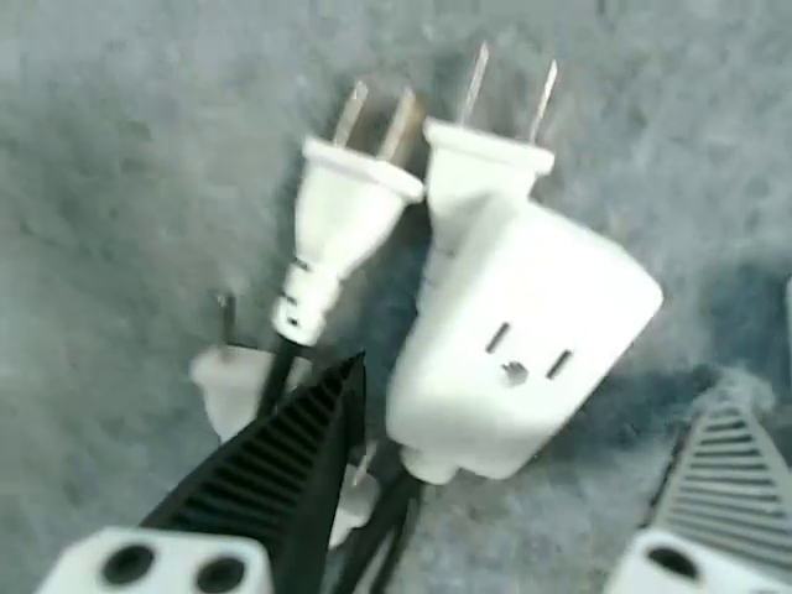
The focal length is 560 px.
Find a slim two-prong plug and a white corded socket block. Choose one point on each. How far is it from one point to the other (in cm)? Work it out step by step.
Slim two-prong plug: pixel (477, 166), depth ≈ 10.5 cm
White corded socket block: pixel (540, 302), depth ≈ 9.6 cm
Difference in the image plane ≈ 2.7 cm
Depth difference = 10.5 − 9.6 = 0.9 cm
Total distance = √(difference in the image plane² + depth difference²) = √(2.7² + 0.9²) = 2.8 cm
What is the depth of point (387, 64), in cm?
11.3
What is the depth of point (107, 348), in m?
0.145
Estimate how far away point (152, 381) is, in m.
0.144
